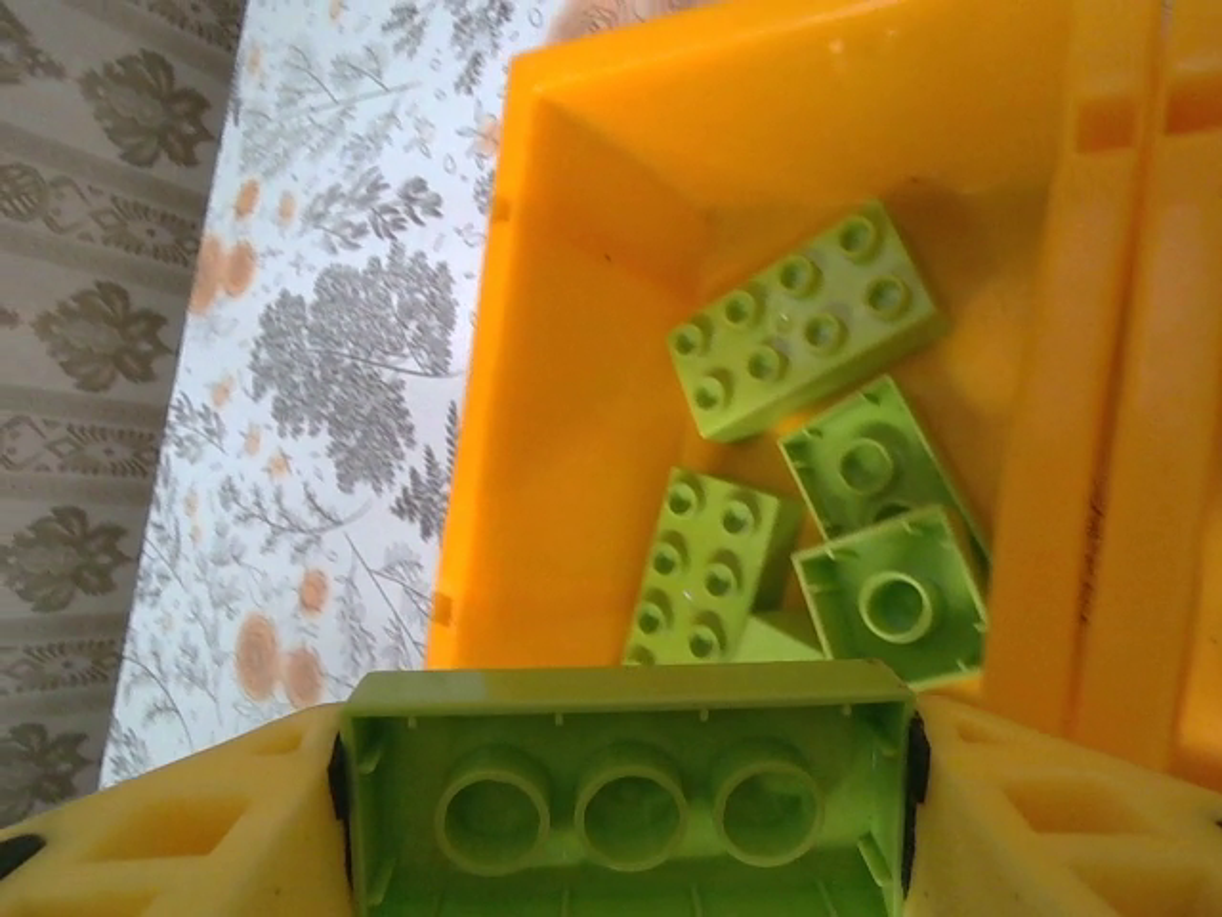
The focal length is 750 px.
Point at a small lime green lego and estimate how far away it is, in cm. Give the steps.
Position in the image: (842, 306)
Edge pixels: (685, 396), (914, 264)
Size in the image = √((914 - 685)² + (396 - 264)²) = 264 px
Physical size ≈ 6.2 cm
Depth = focal length × physical size / size in the image = 750 × 6.2 / 264 = 17.6 cm
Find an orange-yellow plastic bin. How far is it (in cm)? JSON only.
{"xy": [680, 148], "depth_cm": 17.6}
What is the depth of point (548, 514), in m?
0.176
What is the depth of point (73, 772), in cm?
49.3
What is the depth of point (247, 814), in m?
0.067
